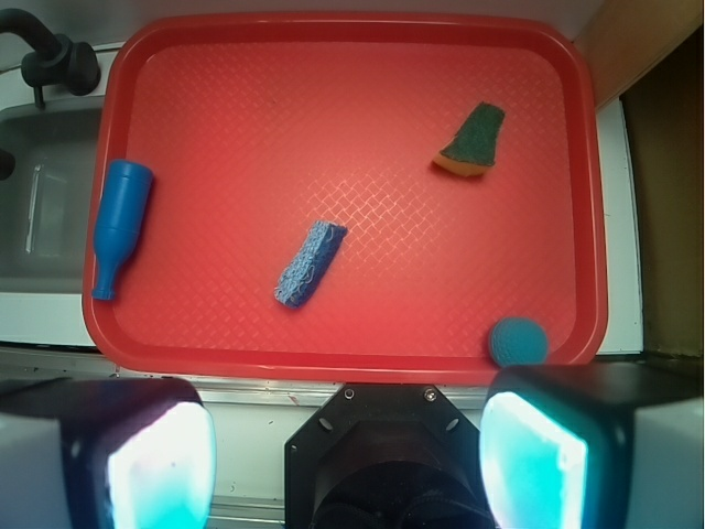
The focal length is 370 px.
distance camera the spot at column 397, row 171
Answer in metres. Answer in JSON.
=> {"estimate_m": 0.302}
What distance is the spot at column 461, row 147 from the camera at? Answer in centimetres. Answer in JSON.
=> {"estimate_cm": 27.4}
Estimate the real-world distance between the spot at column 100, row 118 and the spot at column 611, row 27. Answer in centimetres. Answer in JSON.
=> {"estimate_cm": 45.8}
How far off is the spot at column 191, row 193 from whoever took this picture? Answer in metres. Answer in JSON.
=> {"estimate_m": 0.306}
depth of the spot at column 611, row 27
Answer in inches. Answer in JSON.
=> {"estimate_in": 10.1}
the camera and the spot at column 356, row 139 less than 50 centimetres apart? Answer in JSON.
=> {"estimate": true}
